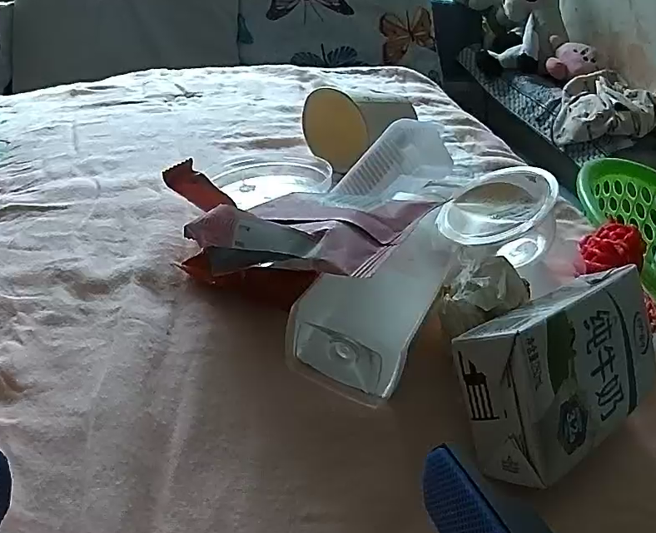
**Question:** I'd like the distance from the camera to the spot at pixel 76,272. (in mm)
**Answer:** approximately 286 millimetres

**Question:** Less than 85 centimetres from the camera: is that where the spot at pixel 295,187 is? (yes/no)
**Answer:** yes

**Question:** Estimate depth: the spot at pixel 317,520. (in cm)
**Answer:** approximately 18.2 centimetres

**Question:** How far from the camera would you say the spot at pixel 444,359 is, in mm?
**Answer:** approximately 259 millimetres

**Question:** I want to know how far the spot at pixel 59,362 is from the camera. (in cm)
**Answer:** approximately 22.9 centimetres

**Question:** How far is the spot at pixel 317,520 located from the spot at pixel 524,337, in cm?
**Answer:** approximately 10.4 centimetres

